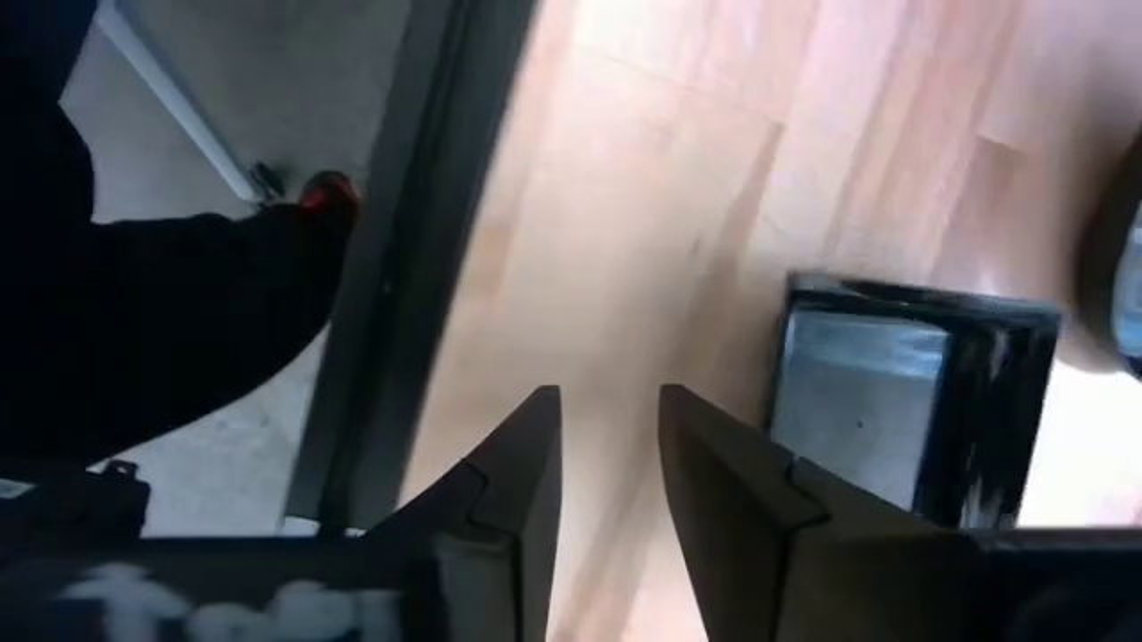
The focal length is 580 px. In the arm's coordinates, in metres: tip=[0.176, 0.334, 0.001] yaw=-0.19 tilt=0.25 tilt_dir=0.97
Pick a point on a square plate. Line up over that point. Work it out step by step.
Square plate: at (902, 411)
Where the gripper would land: (617, 404)
Offset right in the picture ~ 0.055 m
Offset up in the picture ~ -0.001 m
Picture right, in the arm's axes = (cos(yaw), sin(yaw)) = (cos(-0.19), sin(-0.19)) = (0.982, -0.189)
Picture up, in the arm's axes = (-sin(yaw), cos(yaw)) = (0.189, 0.982)
Move = offset right * picture right + offset up * picture up = 0.055 * (0.982, -0.189) + (-0.001) * (0.189, 0.982) = (0.054, -0.011) m
Target = tip + move = (0.176, 0.334) + (0.054, -0.011) = (0.230, 0.323) m
Distance to move = sqrt(0.054**2 + (-0.011)**2) = 0.055 m
Lined up already (within 0.02 m)? 0.055 >= 0.02, so no
